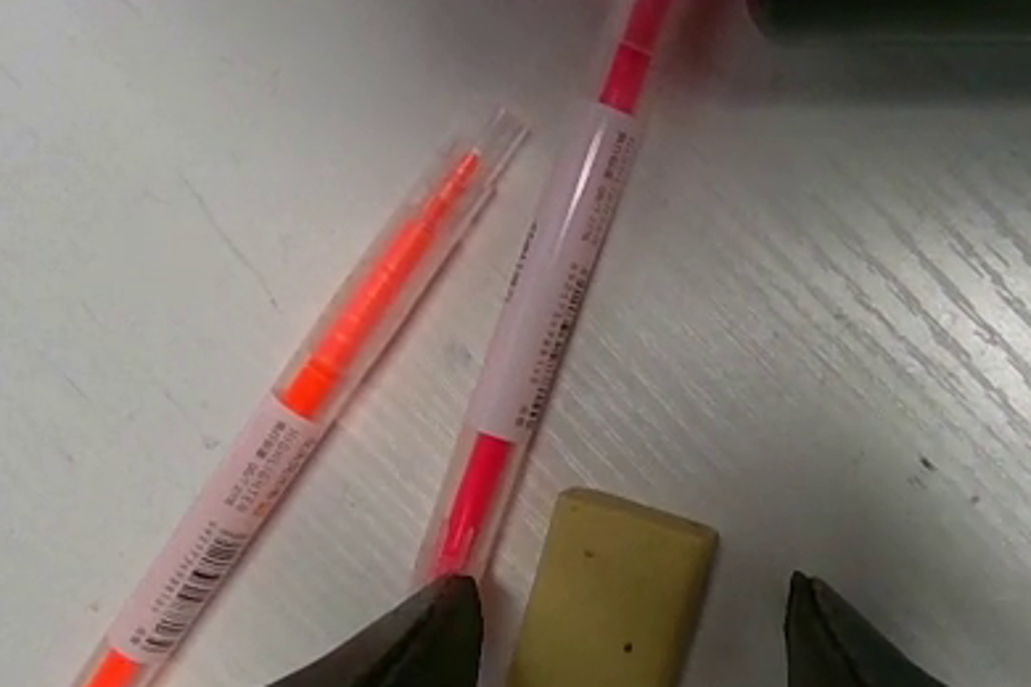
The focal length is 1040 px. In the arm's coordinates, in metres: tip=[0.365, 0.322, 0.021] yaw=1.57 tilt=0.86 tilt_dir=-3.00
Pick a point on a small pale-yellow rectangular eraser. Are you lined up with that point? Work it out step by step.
Small pale-yellow rectangular eraser: at (614, 616)
Spot straight below the gripper: (631, 604)
Error right in the picture ≈ -0.001 m
Error up in the picture ≈ -0.002 m
Picture right, in the arm's axes = (cos(yaw), sin(yaw)) = (cos(1.57), sin(1.57)) = (0.001, 1.000)
Picture up, in the arm's axes = (-sin(yaw), cos(yaw)) = (-1.000, 0.001)
Move = error right * picture right + error up * picture up = -0.001 * (0.001, 1.000) + (-0.002) * (-1.000, 0.001) = (0.002, -0.001) m
New position = tip + move = (0.365, 0.322) + (0.002, -0.001) = (0.367, 0.321) m
Length of the move = sqrt(0.002^2 + (-0.001)^2) = 0.002 m
Lined up (within 0.02 m)? 0.002 < 0.02, so yes
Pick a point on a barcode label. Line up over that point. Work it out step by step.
Barcode label: at (278, 461)
Spot straight below the gripper: (631, 604)
Error right in the picture ≈ -0.056 m
Error up in the picture ≈ 0.020 m
Picture right, in the arm's axes = (cos(yaw), sin(yaw)) = (cos(1.57), sin(1.57)) = (0.001, 1.000)
Picture up, in the arm's axes = (-sin(yaw), cos(yaw)) = (-1.000, 0.001)
Move = error right * picture right + error up * picture up = -0.056 * (0.001, 1.000) + 0.020 * (-1.000, 0.001) = (-0.020, -0.056) m
New position = tip + move = (0.365, 0.322) + (-0.020, -0.056) = (0.345, 0.266) m
Length of the move = sqrt((-0.020)^2 + (-0.056)^2) = 0.059 m
Lined up before moving (within 0.02 m)? 0.059 >= 0.02, so no
